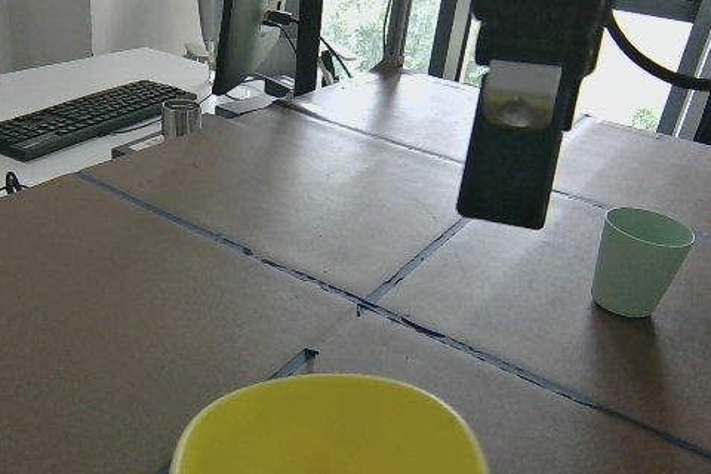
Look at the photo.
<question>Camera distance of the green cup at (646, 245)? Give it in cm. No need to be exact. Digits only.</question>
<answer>59</answer>
